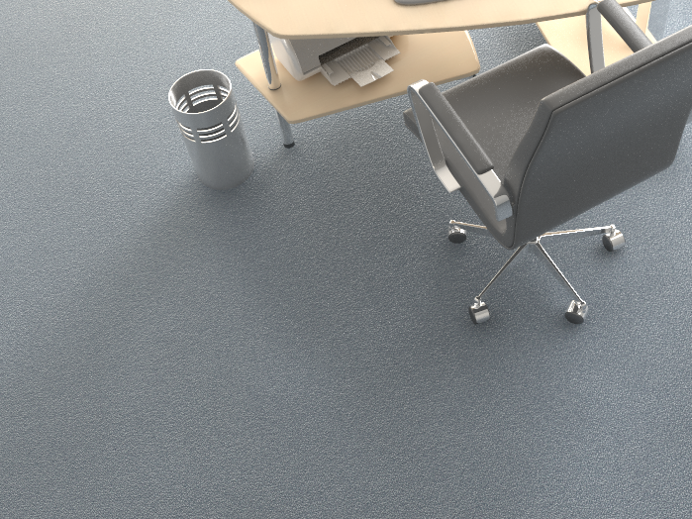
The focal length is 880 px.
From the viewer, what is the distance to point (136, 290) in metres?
2.87

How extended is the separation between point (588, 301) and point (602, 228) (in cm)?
23

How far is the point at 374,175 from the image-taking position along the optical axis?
3040 millimetres

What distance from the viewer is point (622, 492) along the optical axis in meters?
2.28

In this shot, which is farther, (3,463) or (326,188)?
(326,188)

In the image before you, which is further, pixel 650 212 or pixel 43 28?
pixel 43 28

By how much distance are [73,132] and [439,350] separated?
1.70 meters

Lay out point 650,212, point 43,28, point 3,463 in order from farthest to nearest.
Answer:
point 43,28 → point 650,212 → point 3,463

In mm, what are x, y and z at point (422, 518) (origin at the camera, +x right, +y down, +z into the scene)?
(201, 683, 2303)

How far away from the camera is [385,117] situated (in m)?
3.20

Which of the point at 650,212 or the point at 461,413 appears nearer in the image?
the point at 461,413

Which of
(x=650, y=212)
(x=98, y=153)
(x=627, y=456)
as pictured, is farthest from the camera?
(x=98, y=153)

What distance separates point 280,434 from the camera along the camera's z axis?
2.50 metres

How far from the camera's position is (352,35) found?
238cm

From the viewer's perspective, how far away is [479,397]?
8.17ft

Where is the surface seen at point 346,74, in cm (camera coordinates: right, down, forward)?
(0, -61, 292)

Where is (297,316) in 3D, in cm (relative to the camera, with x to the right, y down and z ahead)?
(-15, 18, 273)

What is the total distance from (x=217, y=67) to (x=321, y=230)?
0.96 metres

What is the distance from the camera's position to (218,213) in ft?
9.92

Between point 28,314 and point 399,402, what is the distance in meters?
1.27

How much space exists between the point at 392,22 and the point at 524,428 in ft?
3.82

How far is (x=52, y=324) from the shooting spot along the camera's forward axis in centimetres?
283

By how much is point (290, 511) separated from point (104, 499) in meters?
0.53
